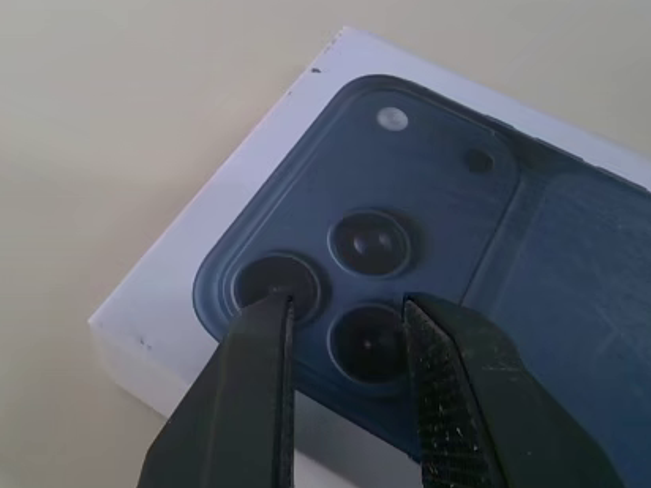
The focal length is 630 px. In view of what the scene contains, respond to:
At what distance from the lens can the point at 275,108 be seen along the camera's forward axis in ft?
0.451

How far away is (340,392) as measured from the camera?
0.105m

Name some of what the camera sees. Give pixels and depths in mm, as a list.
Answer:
- white box (160, 327): 107 mm

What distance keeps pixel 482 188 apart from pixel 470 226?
10 millimetres

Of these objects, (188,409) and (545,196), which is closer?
(188,409)

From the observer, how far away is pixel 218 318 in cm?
10.7

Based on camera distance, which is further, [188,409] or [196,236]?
[196,236]

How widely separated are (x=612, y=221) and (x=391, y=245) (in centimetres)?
4.6

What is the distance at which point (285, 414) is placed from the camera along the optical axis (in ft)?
0.224

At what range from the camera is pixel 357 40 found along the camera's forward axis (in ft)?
0.489

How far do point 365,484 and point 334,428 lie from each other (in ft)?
0.033

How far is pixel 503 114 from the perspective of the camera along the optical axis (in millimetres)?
139

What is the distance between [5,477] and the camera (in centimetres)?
10.9

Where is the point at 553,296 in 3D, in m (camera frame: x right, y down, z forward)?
(0.042, 0.010, 0.117)

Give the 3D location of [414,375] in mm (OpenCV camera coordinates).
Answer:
(13, 20, 95)

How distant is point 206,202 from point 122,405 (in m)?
0.043

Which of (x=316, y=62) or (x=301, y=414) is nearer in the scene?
(x=301, y=414)

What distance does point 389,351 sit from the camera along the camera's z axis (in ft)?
0.352
